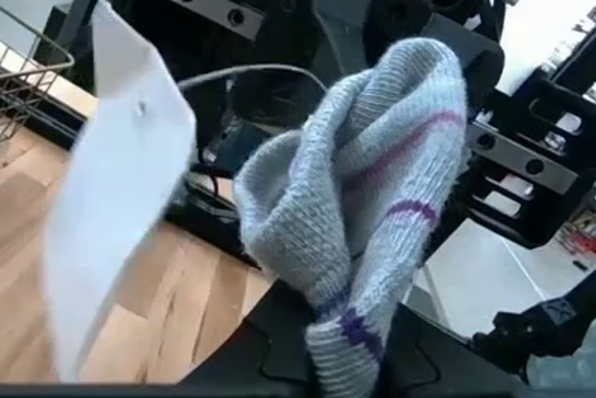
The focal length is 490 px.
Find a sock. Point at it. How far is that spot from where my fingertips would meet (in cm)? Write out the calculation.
Where the fingertips would meet: at (316, 290), depth ~ 11.0 cm
Sock: at (343, 186), depth ~ 9.0 cm
Ahead = object depth - fingertip depth = 9.0 - 11.0 = -2.0 cm
Right of the fingertips ~ 0.3 cm
Down from the fingertips ~ -2.3 cm
Distance = sqrt(ahead**2 + right**2 + down**2) = sqrt((-2.0)**2 + 0.3**2 + (-2.3)**2) = 3.1 cm
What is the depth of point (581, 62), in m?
0.541
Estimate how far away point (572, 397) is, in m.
0.035
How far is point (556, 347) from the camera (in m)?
0.788
